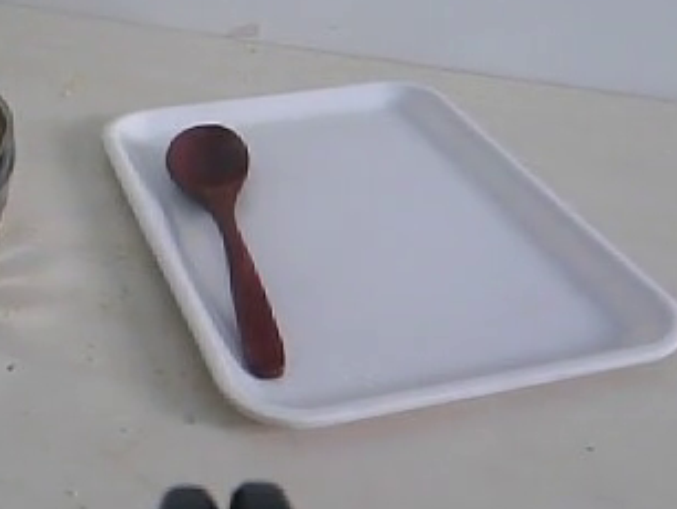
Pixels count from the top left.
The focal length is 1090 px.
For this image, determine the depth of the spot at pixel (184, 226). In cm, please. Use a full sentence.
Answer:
The spot at pixel (184, 226) is at a depth of 50.2 cm.
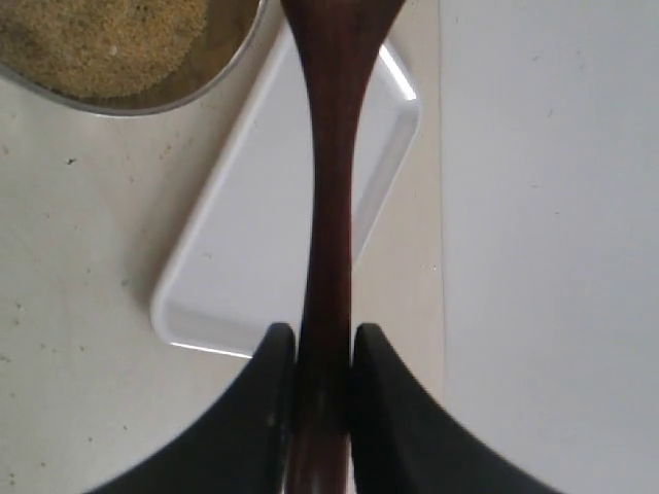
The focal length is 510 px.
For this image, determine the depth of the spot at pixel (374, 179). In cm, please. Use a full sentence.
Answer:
The spot at pixel (374, 179) is at a depth of 44.9 cm.
